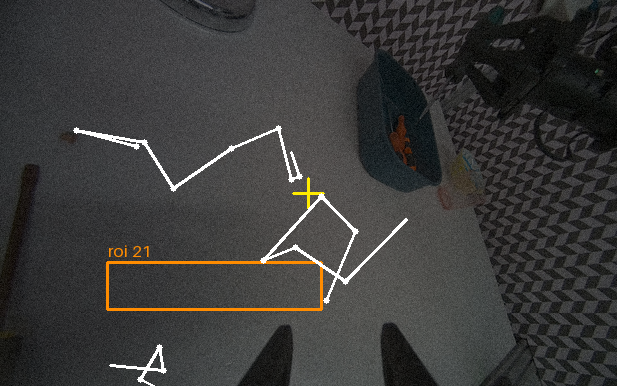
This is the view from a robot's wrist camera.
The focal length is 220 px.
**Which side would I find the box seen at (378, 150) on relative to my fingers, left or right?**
Right

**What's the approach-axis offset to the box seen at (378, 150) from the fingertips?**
About 0.265m

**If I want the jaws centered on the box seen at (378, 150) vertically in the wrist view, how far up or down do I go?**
Up: 0.006m

